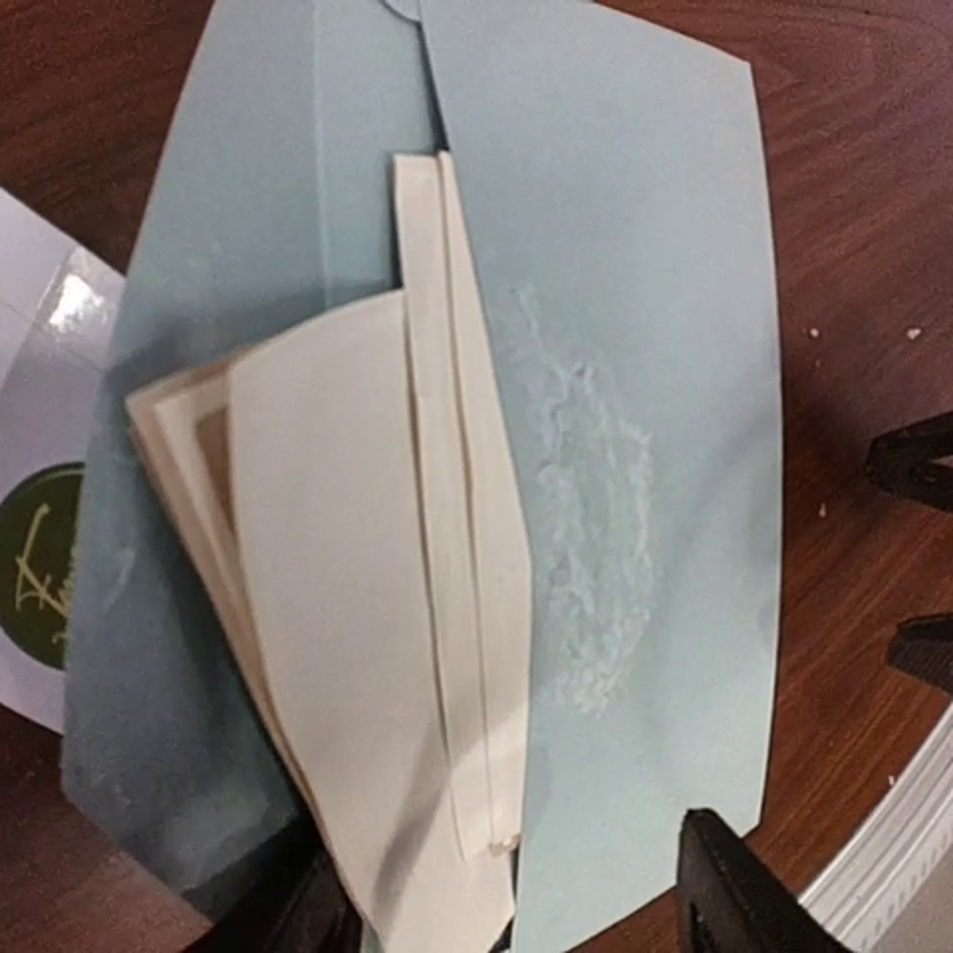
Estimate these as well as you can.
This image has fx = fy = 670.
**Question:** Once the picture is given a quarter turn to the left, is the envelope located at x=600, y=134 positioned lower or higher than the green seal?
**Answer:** higher

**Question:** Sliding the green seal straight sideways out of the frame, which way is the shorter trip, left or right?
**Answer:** left

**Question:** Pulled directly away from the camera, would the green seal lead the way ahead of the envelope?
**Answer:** no

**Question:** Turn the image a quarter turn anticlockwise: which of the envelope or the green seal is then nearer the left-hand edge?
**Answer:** the envelope

